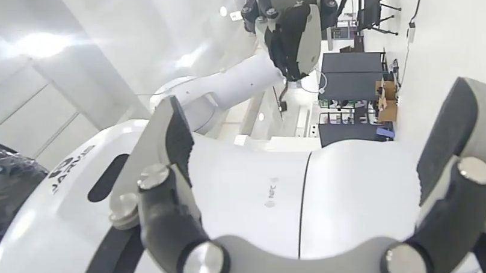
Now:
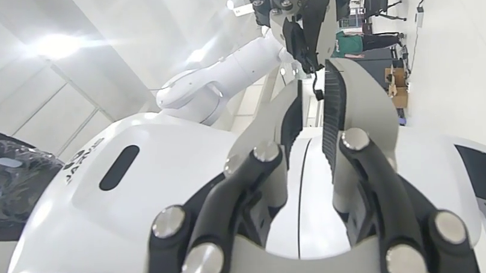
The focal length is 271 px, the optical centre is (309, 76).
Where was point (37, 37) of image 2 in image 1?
[21, 35]
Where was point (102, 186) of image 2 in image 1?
[91, 197]
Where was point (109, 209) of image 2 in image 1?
[96, 222]
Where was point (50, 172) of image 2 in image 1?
[32, 179]
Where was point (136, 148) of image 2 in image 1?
[126, 157]
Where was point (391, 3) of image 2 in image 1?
[383, 17]
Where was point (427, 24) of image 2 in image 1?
[418, 40]
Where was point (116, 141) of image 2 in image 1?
[108, 149]
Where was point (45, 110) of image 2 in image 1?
[23, 112]
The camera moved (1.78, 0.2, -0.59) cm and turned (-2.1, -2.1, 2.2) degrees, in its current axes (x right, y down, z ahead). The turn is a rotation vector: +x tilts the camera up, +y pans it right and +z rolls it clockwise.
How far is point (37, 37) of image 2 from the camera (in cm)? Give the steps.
Same point in image 1: (21, 35)
Lens distortion: small
Without the rotation = (21, 35) rotated by (2.1, 2.1, -2.2) degrees = (38, 37)
Disparity in x = 38 - 37 = 1 px, too small to triangulate
Estimated depth ≈ 331.6 cm
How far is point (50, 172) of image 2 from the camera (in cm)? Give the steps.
Same point in image 1: (32, 179)
Lens distortion: small
Without the rotation = (32, 179) rotated by (2.1, 2.1, -2.2) degrees = (59, 174)
Disparity in x = 59 - 50 = 9 px, too small to triangulate
Estimated depth ≈ 45.8 cm
